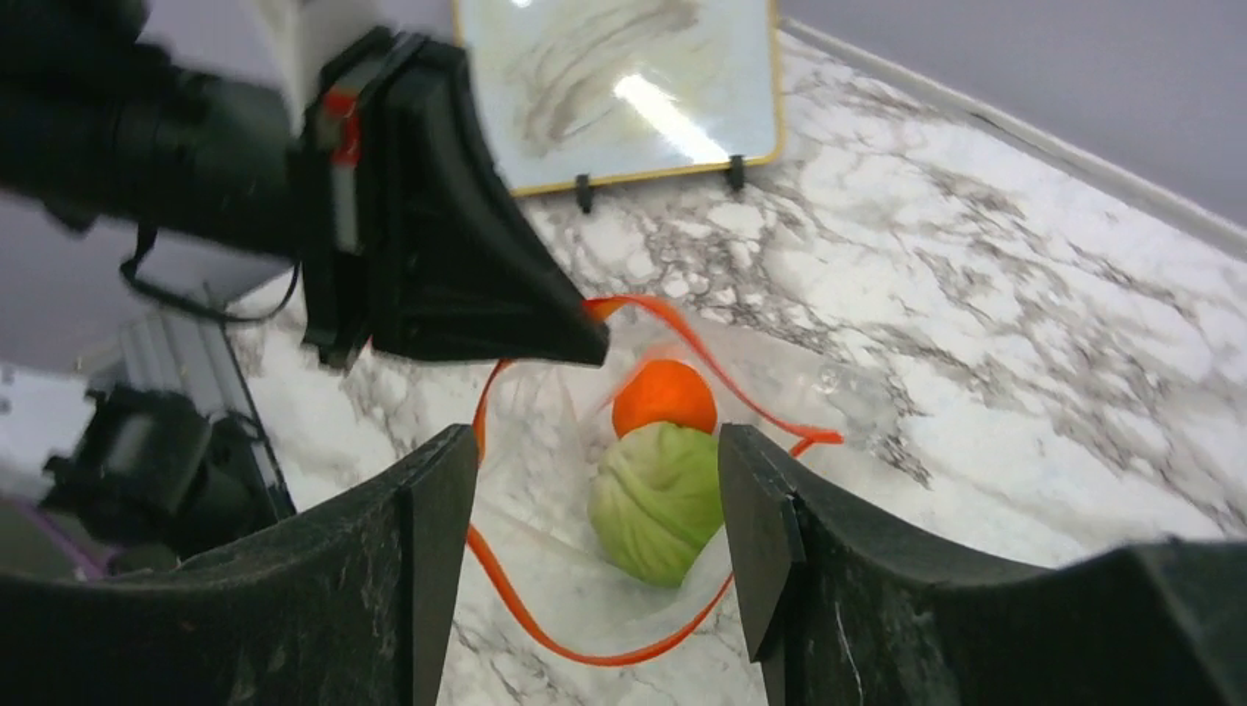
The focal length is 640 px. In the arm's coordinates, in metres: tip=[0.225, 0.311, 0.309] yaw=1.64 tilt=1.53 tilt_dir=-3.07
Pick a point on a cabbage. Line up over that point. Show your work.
Cabbage: pixel (656, 506)
Where the gripper would land: (678, 682)
Gap right in the image ≈ -0.003 m
Gap up in the image ≈ 0.076 m
Image right, in the arm's axes = (cos(yaw), sin(yaw)) = (cos(1.64), sin(1.64)) = (-0.069, 0.998)
Image up, in the arm's axes = (-sin(yaw), cos(yaw)) = (-0.998, -0.069)
Move = gap right * image right + gap up * image up = -0.003 * (-0.069, 0.998) + 0.076 * (-0.998, -0.069) = (-0.076, -0.008) m
Target = tip + move = (0.225, 0.311) + (-0.076, -0.008) = (0.149, 0.303) m
Length of the move = sqrt((-0.076)^2 + (-0.008)^2) = 0.076 m
Lined up before the move (within 0.02 m)? 0.076 >= 0.02, so no
